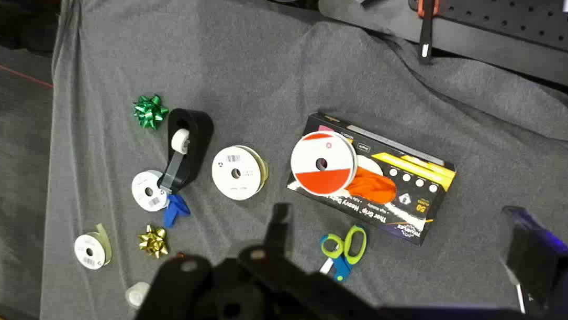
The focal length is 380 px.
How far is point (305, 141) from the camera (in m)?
0.606
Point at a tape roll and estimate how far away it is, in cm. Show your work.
Location: (324, 166)
Endpoints: (291, 168), (356, 158)
Span in the image = √((356 - 291)² + (168 - 158)²) = 66 px
Actual span ≈ 10.6 cm
Distance from the camera = focal length × actual span / span in the image = 380 × 10.6 / 66 = 61.0 cm
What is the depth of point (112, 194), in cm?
85.4
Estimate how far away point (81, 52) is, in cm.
81.8
